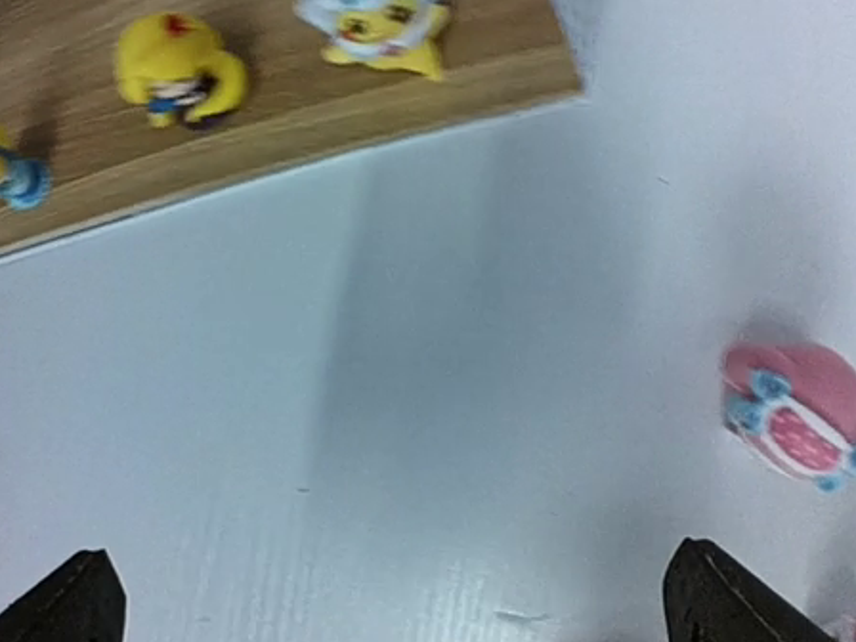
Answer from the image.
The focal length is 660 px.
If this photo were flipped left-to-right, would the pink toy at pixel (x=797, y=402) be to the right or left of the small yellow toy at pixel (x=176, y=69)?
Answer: Left.
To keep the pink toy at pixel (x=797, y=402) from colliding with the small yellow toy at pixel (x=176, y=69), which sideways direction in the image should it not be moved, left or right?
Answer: Left.
